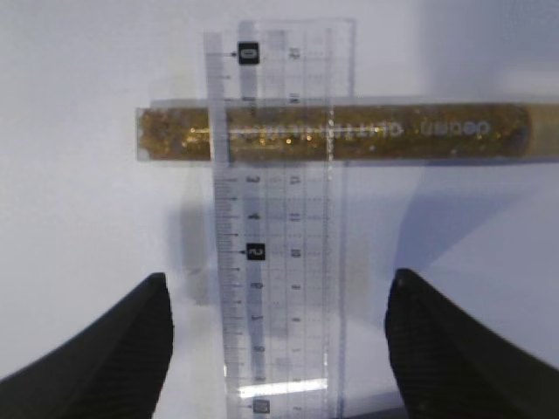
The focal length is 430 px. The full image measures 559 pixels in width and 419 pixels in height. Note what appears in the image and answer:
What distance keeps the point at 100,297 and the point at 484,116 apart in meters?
0.126

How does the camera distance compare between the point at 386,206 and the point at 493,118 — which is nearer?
the point at 493,118

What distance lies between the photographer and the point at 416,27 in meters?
0.111

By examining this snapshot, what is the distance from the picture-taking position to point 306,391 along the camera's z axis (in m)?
0.131

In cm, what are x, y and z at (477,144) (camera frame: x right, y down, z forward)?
(4.8, -1.2, 10.5)

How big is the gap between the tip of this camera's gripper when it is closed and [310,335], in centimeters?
1.8

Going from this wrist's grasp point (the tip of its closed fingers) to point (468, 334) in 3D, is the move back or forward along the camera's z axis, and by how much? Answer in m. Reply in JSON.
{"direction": "back", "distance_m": 0.037}

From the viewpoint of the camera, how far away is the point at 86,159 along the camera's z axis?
0.417 feet

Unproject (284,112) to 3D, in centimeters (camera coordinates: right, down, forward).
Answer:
(0.1, -2.0, 10.5)

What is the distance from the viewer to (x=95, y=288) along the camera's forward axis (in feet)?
0.459

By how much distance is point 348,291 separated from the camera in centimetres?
13.4

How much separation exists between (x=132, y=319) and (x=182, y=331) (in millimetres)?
55

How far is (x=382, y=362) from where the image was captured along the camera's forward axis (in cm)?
14.0

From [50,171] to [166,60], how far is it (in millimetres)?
49

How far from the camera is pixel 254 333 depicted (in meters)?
0.124

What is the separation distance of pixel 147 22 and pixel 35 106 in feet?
0.135

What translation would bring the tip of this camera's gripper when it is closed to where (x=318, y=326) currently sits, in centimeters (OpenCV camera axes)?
(1.2, 1.3, 0.1)

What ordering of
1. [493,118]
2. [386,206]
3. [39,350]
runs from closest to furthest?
[493,118] → [386,206] → [39,350]

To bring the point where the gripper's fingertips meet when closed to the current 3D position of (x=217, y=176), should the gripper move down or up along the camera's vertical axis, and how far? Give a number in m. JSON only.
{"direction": "up", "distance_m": 0.030}

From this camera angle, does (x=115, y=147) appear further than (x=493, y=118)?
Yes

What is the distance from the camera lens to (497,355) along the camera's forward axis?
7.6 cm

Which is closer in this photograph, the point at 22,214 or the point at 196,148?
the point at 196,148

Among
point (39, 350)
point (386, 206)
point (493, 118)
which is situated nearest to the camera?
point (493, 118)

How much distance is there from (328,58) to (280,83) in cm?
1.3

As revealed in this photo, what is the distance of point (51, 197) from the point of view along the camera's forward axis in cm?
13.1

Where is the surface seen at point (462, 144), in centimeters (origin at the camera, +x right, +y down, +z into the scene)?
(4.4, -1.2, 10.5)
